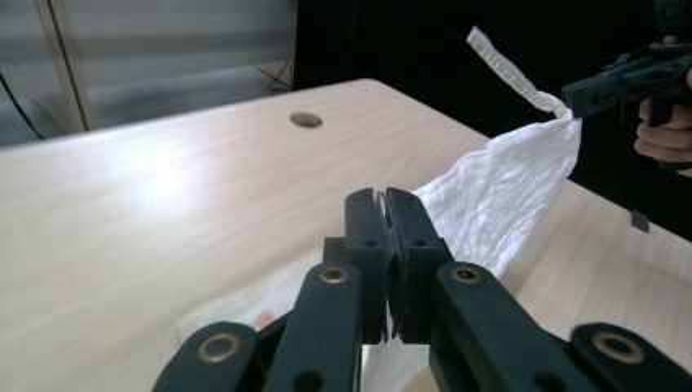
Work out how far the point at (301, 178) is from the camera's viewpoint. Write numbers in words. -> Forty-two centimetres.
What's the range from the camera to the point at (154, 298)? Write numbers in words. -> Twenty-six centimetres.
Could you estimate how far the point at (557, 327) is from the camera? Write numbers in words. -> Thirty-one centimetres.
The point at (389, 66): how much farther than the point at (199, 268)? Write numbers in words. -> One hundred four centimetres.
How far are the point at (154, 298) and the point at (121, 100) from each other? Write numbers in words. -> One hundred seventy-five centimetres.
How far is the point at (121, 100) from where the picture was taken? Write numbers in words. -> One hundred sixty-six centimetres.
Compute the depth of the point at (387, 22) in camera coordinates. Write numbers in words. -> One hundred twenty-eight centimetres.
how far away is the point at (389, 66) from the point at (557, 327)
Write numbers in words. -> One hundred nineteen centimetres.
